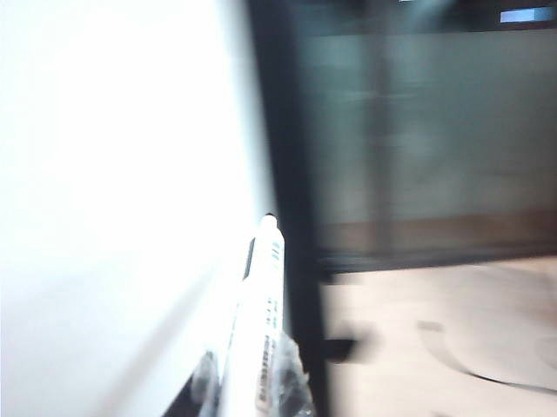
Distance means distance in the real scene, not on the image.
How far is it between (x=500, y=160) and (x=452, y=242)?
0.47 meters

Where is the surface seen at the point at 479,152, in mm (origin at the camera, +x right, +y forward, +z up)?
(940, 1911, 264)

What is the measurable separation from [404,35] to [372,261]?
1.07 metres

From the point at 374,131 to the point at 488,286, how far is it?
0.92 metres

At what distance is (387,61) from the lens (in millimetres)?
1725

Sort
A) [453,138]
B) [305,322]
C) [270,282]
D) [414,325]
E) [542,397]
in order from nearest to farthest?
[270,282], [305,322], [542,397], [414,325], [453,138]

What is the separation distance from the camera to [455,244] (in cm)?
205.6

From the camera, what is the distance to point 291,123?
0.622ft

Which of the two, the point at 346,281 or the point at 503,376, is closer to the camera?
the point at 503,376

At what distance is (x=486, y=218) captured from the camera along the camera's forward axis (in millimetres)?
2031

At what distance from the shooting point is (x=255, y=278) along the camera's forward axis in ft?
0.44

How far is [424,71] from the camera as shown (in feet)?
5.77

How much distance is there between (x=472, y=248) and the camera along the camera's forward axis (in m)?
2.08

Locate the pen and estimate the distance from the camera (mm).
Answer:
(259,304), 120 mm

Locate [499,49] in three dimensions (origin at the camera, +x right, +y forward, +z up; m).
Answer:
(0.961, 1.771, 0.703)

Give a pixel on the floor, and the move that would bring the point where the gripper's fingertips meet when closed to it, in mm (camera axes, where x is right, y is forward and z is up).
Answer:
(471, 356), offset (687, 1341, -503)

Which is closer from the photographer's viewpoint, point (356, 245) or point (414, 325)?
point (414, 325)

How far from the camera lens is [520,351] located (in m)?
1.46

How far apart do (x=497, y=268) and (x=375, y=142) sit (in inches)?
37.84
